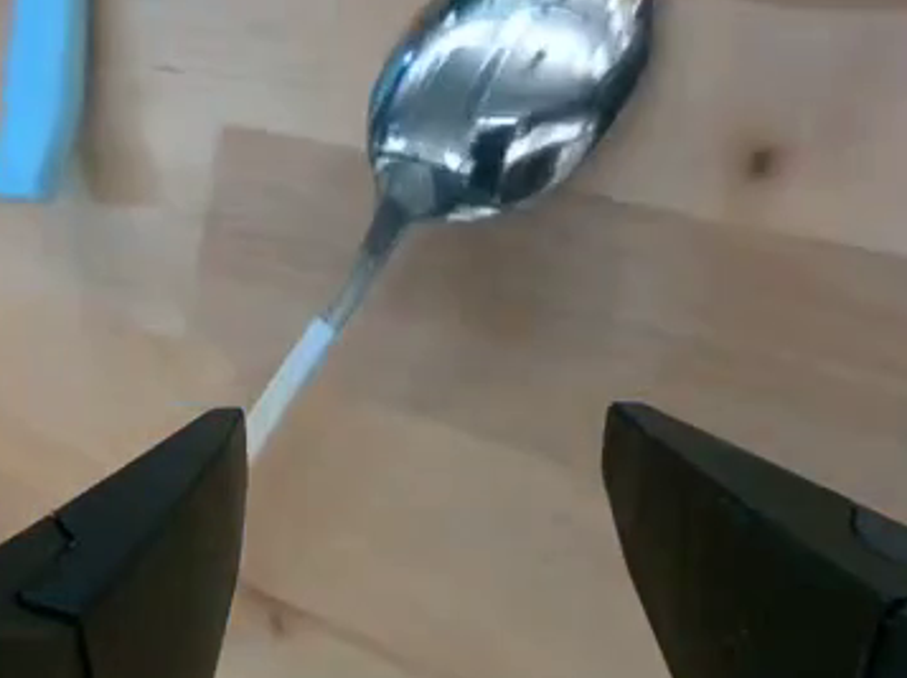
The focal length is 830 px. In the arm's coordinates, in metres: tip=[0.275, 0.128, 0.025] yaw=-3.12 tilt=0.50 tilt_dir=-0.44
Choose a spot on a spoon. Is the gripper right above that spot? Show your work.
Spoon: pixel (511, 72)
Going straight down, the gripper lands at: (516, 393)
Offset right in the image ≈ 0.000 m
Offset up in the image ≈ 0.052 m
Image right, in the arm's axes = (cos(yaw), sin(yaw)) = (cos(-3.12), sin(-3.12)) = (-1.000, -0.022)
Image up, in the arm's axes = (-sin(yaw), cos(yaw)) = (0.022, -1.000)
Move = offset right × image right + offset up × image up = 0.000 × (-1.000, -0.022) + 0.052 × (0.022, -1.000) = (0.001, -0.052) m
New position = tip + move = (0.275, 0.128) + (0.001, -0.052) = (0.276, 0.076) m
Distance to move = √(0.001² + (-0.052)²) = 0.052 m
Lined up (within 0.02 m)? 0.052 ≥ 0.02, so no
